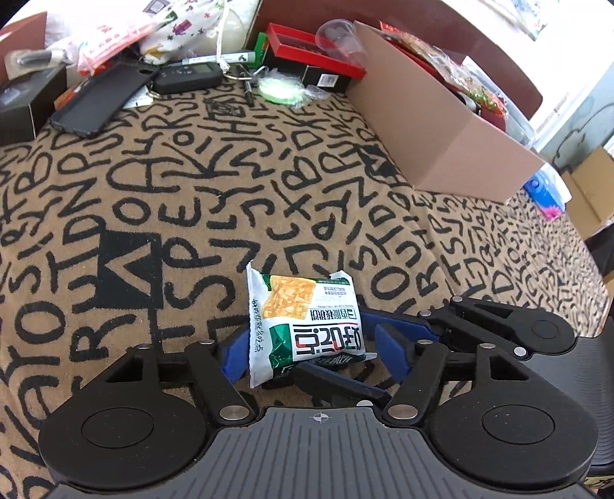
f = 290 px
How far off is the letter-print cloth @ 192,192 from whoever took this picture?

19.5 cm

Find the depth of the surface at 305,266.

20.1 cm

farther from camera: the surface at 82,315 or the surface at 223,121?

The surface at 223,121

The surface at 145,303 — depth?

14.1 cm

